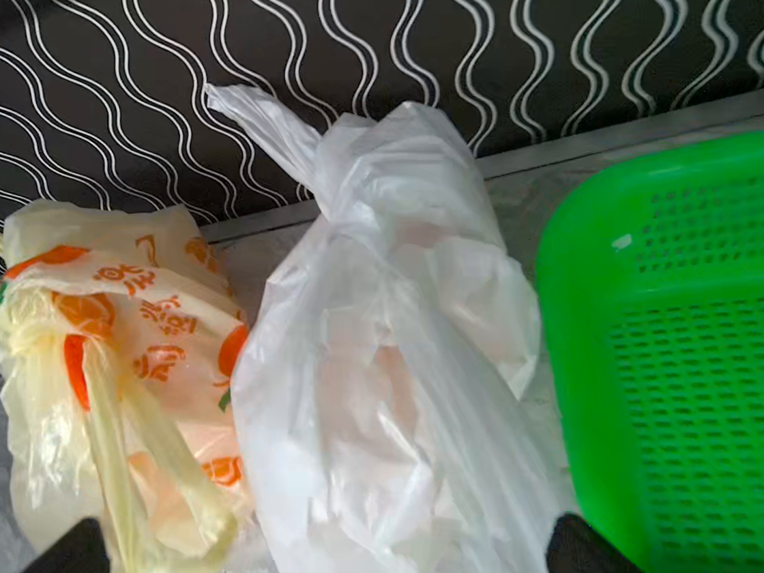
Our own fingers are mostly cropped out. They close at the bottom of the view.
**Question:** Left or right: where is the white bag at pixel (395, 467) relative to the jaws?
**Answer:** right

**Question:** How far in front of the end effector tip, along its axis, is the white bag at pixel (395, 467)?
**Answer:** 8.7 centimeters

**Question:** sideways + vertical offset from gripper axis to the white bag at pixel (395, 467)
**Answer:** 2.7 centimeters right and 7.2 centimeters down

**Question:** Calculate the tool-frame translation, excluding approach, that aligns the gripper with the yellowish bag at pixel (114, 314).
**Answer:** 12.3 centimeters left and 3.9 centimeters down

